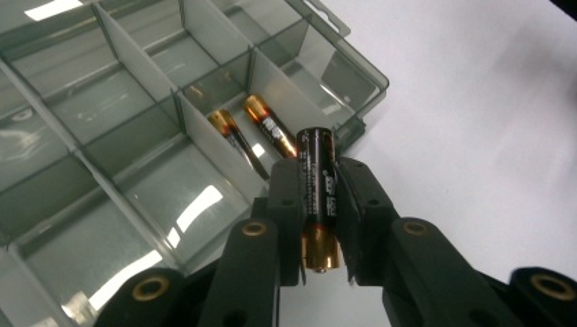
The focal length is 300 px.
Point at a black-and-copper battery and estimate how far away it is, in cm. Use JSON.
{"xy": [315, 146], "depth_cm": 9.2}
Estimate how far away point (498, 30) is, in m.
0.29
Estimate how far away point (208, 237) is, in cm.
15.5
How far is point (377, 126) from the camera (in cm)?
20.9
